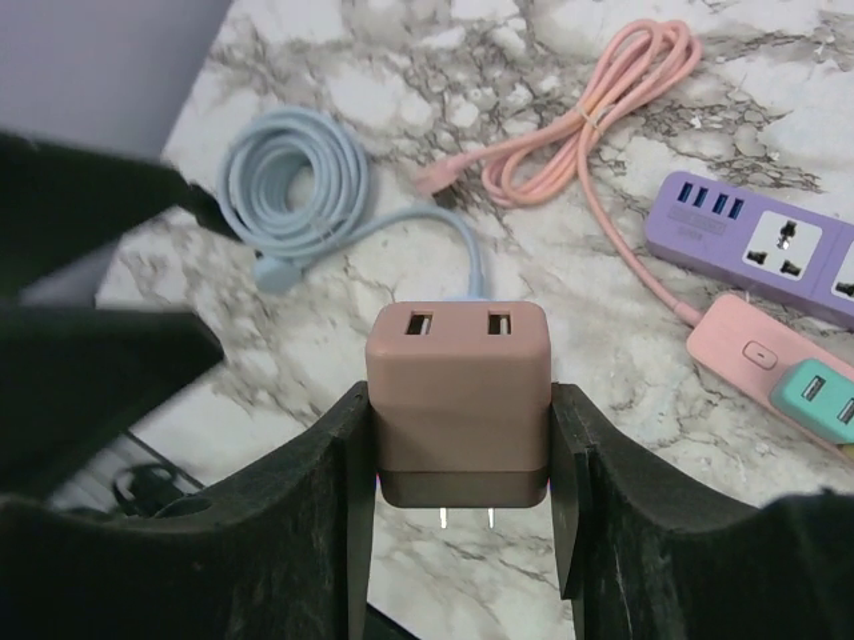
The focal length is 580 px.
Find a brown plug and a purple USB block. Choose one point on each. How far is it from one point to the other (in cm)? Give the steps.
Brown plug: at (457, 354), depth ≈ 12.0 cm
Purple USB block: at (842, 272), depth ≈ 31.7 cm
Offset in the image plane ≈ 20.3 cm
Depth offset = 31.7 - 12.0 = 19.7 cm
Straight-line distance = √(offset in the image plane² + depth offset²) = √(20.3² + 19.7²) = 28.3 cm
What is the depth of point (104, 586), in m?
0.04
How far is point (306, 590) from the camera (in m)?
0.08
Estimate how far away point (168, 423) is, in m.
0.49
